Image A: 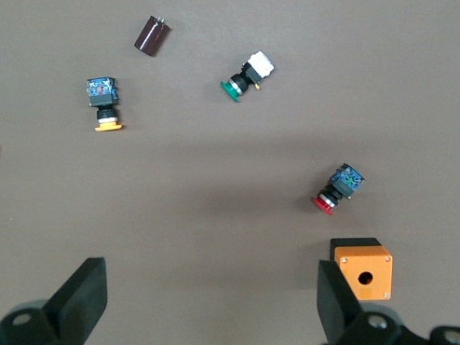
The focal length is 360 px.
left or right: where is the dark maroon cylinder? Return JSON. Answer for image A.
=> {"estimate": "left"}
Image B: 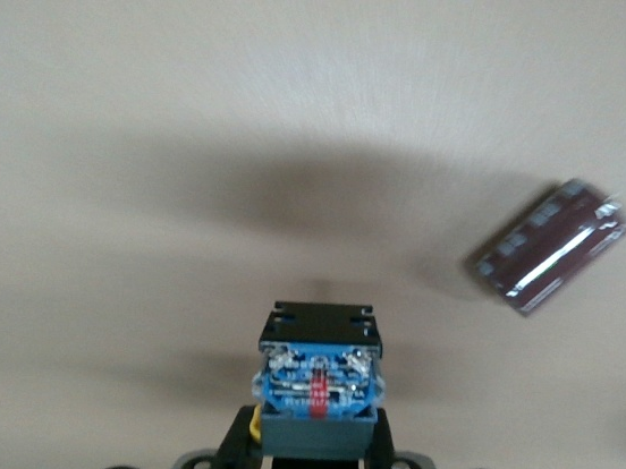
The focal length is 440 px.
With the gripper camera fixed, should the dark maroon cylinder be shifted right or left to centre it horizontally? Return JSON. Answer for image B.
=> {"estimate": "left"}
